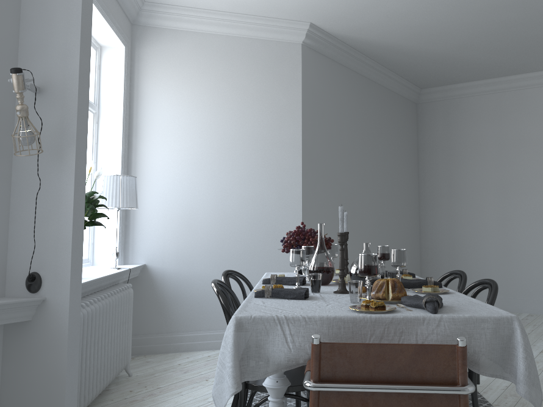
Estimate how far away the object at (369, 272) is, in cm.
224.9
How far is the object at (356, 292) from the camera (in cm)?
232.8
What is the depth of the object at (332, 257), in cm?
373.8
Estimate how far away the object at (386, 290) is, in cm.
240.8
